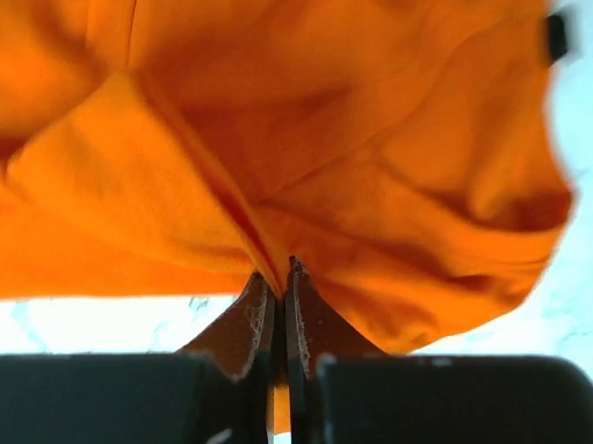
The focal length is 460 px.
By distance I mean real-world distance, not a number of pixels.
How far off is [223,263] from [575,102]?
164 mm

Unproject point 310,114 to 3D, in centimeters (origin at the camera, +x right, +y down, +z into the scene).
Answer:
(0.6, -4.6, 19.1)

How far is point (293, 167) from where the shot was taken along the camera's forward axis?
198 millimetres

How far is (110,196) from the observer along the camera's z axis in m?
0.19

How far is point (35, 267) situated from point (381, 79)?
0.19m

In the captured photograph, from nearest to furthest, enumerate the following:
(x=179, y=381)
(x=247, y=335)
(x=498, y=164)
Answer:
(x=179, y=381)
(x=247, y=335)
(x=498, y=164)

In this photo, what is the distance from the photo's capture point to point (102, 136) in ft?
0.57

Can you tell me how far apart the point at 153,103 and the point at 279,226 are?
7.5 cm

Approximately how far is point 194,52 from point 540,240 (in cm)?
16.7

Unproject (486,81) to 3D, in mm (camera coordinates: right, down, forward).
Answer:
(75, -55, 178)

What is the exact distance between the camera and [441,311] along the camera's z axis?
21.9cm

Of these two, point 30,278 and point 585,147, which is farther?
point 30,278

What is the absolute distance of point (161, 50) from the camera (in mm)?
176

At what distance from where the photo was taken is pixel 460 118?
0.19 meters

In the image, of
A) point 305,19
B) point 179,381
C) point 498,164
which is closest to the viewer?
point 179,381

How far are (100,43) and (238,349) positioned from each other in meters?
0.15

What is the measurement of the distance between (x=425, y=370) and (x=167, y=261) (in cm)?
18.5

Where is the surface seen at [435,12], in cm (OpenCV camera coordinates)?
(5.0, -7.6, 16.2)

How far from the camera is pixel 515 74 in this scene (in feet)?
0.56

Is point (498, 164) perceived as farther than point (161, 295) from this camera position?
No

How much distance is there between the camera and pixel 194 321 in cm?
24.8

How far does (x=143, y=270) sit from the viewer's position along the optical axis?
225 millimetres
